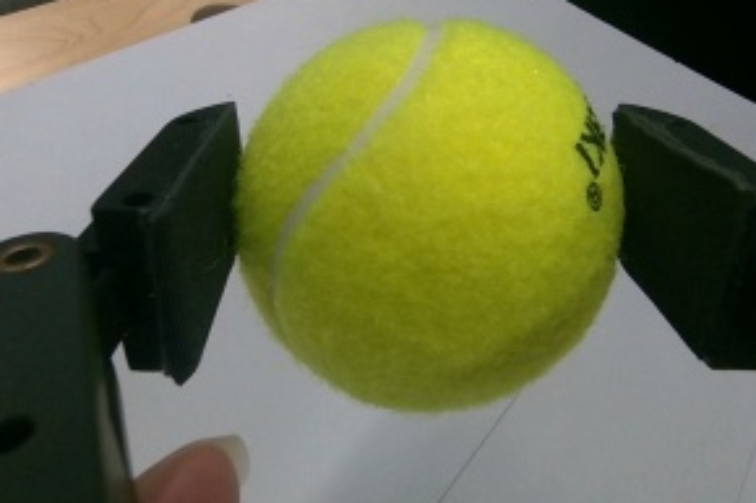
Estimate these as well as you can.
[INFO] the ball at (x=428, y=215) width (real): 2.6 inches
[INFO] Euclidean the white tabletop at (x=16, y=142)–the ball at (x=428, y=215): 11.1 inches
